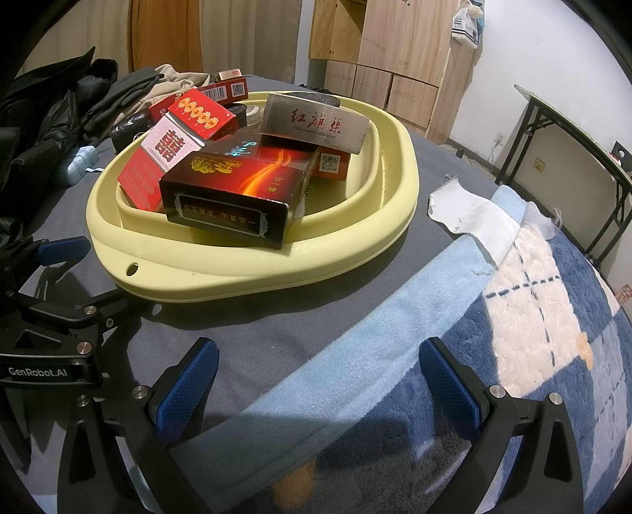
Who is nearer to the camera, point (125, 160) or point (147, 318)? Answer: point (147, 318)
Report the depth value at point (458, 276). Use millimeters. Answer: 122
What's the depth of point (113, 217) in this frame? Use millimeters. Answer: 127
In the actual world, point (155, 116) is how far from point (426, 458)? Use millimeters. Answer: 267
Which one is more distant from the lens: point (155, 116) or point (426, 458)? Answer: point (155, 116)
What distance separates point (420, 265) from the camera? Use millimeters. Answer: 139
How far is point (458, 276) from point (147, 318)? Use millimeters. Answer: 177
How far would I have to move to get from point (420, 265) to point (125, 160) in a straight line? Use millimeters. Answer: 267
